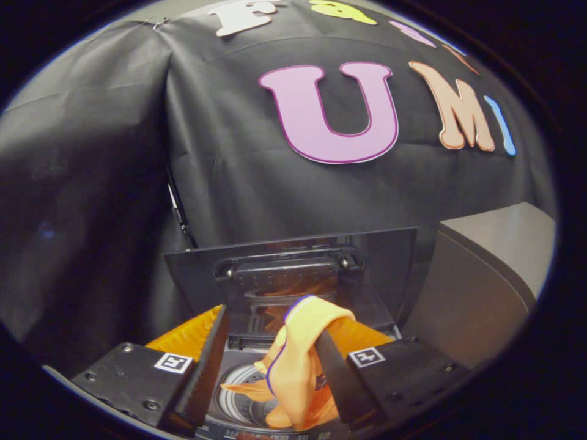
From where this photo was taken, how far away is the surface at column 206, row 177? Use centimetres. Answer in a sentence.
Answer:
The depth of the surface at column 206, row 177 is 39.5 centimetres.
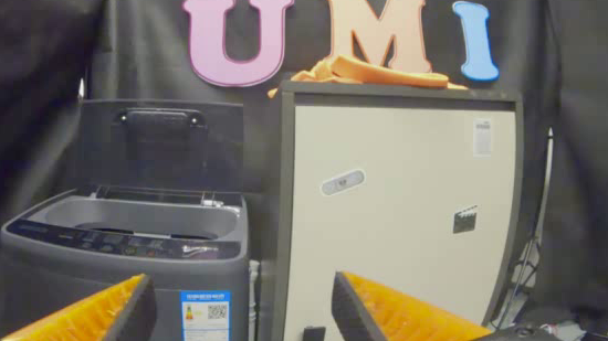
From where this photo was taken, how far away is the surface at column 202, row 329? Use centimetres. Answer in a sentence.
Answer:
The depth of the surface at column 202, row 329 is 44.4 centimetres.
